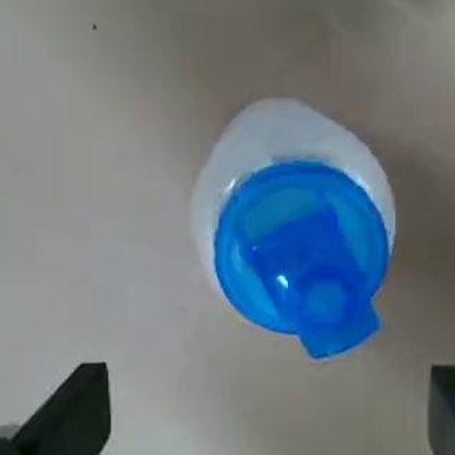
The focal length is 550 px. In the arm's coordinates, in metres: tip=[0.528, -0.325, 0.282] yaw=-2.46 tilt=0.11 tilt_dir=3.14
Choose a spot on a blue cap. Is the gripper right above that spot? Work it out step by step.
Blue cap: pixel (301, 238)
Spot straight below the gripper: (271, 322)
Error right in the picture ≈ 0.010 m
Error up in the picture ≈ 0.032 m
Picture right, in the arm's axes = (cos(yaw), sin(yaw)) = (cos(-2.46), sin(-2.46)) = (-0.777, -0.630)
Picture up, in the arm's axes = (-sin(yaw), cos(yaw)) = (0.630, -0.777)
Move = error right × picture right + error up × picture up = 0.010 × (-0.777, -0.630) + 0.032 × (0.630, -0.777) = (0.012, -0.031) m
Goal = tip + move = (0.528, -0.325) + (0.012, -0.031) = (0.540, -0.356) m
Distance to move = √(0.012² + (-0.031)²) = 0.033 m
Lined up (within 0.02 m)? 0.033 ≥ 0.02, so no
